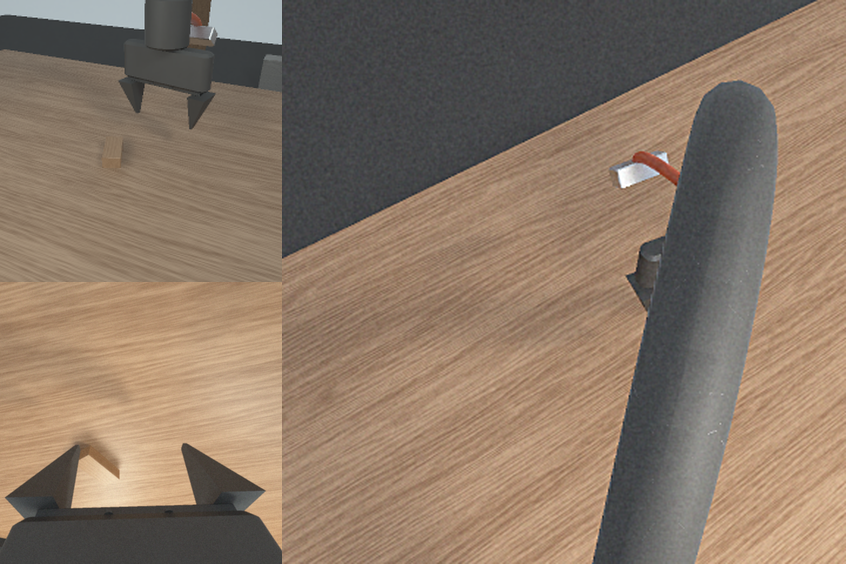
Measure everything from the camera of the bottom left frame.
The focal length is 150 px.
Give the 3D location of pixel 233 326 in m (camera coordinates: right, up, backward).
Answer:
(0.075, 0.080, -0.136)

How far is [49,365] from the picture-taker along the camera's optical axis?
0.13 meters

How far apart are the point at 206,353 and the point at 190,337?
2.2 cm

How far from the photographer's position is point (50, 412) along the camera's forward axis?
0.517 ft

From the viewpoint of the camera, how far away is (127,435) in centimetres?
19.1

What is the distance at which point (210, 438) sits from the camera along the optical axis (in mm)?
212

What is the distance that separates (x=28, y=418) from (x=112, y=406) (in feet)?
0.31

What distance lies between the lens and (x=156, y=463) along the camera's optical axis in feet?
0.76

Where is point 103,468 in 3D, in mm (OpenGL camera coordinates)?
(-51, -60, -197)

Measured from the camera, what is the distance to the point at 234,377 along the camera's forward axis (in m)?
0.16

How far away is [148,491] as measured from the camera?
0.904ft

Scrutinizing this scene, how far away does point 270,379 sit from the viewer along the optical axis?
6.75 inches

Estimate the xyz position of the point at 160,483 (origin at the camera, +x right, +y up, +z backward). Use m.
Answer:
(0.032, -0.104, -0.264)

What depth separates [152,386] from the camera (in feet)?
0.52

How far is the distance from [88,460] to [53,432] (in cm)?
5.4

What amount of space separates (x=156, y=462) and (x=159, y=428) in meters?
0.07

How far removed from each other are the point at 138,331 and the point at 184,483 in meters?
0.24
